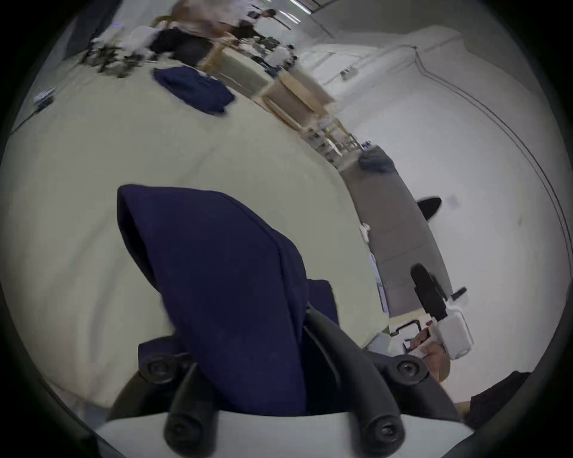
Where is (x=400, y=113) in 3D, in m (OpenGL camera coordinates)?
(2.104, 2.155, -2.199)

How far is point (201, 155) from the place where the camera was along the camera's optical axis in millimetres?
334

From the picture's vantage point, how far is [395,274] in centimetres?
79.2

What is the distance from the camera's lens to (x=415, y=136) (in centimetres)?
192.8

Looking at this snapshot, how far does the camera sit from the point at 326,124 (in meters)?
2.784

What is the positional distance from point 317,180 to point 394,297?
0.752m

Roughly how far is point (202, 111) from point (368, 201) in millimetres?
1032

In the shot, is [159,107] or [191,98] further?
[191,98]

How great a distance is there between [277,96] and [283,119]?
0.207m

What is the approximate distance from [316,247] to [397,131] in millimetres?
3036

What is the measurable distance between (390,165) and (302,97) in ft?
2.557

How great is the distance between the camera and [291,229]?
45.1cm

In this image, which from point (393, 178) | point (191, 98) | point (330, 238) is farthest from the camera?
point (393, 178)

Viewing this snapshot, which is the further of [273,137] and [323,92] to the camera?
[323,92]

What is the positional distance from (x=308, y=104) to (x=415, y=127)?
2.317 meters

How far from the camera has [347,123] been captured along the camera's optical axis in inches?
122.46

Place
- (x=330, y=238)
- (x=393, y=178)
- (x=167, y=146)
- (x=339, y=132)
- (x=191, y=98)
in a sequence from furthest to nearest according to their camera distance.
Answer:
(x=339, y=132) → (x=393, y=178) → (x=330, y=238) → (x=191, y=98) → (x=167, y=146)

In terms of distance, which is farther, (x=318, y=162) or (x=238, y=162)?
(x=318, y=162)

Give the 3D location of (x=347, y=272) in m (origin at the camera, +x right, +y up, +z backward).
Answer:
(0.220, -0.154, -0.581)

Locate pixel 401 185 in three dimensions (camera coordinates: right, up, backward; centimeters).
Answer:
(71.4, 27.2, -87.7)

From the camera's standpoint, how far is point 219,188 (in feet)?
1.093

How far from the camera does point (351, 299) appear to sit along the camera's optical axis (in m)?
0.522

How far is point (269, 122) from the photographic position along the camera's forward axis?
2.534 ft
